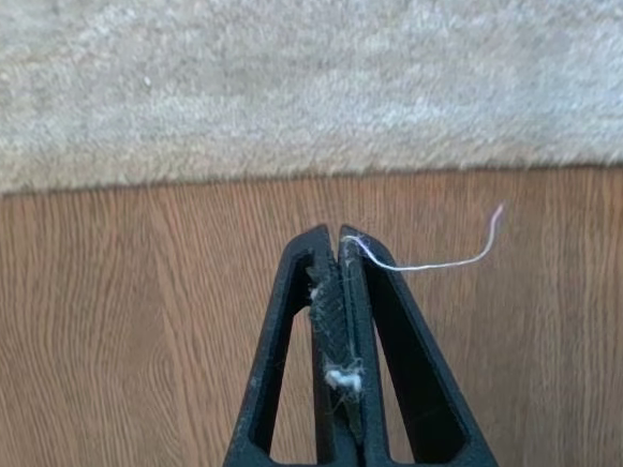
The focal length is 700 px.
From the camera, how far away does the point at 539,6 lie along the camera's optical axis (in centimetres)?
41.4

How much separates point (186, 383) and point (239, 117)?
200 millimetres

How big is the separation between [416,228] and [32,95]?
0.847 ft

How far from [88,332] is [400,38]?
11.38 inches

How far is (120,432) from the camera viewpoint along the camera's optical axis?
1.664ft

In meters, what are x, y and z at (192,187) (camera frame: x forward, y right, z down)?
(0.451, -0.079, -0.029)

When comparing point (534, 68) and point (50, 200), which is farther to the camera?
point (50, 200)

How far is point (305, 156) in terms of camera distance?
439mm

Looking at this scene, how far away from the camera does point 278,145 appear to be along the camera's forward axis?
436 mm

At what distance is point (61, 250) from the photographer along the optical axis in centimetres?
46.2

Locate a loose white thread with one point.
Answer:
[435, 267]

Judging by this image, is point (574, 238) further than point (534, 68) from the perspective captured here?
Yes

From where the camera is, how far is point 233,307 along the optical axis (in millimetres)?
476

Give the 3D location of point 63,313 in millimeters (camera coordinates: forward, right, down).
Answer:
(476, -177, 57)

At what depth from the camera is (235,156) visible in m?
0.438

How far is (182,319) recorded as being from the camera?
478mm

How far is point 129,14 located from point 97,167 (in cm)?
9.6
